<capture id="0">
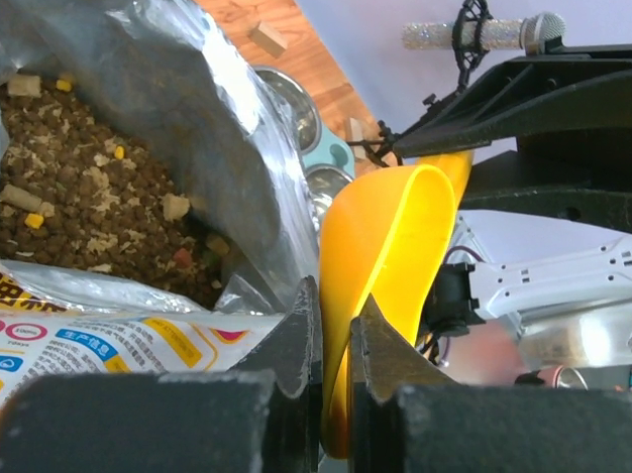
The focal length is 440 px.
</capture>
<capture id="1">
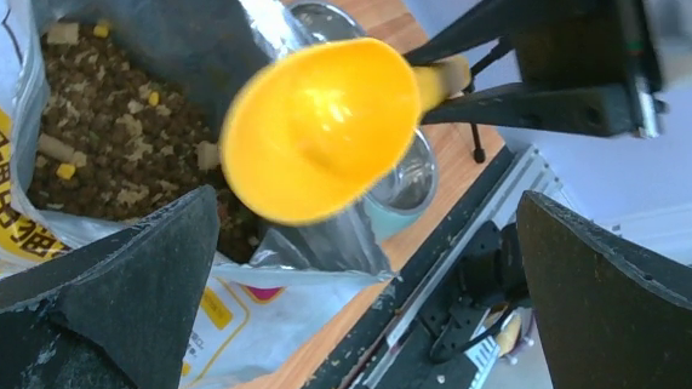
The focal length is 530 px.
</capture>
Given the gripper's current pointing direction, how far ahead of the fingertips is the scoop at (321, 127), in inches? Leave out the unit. 2.5
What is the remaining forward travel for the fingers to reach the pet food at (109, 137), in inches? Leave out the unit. 4.6
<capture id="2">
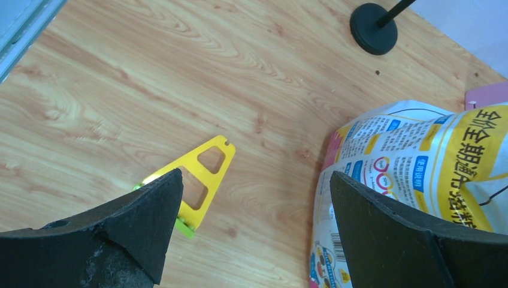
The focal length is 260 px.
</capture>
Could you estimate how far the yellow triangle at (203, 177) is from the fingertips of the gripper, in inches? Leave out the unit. 8.8
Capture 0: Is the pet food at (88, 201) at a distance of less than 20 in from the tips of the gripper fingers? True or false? true
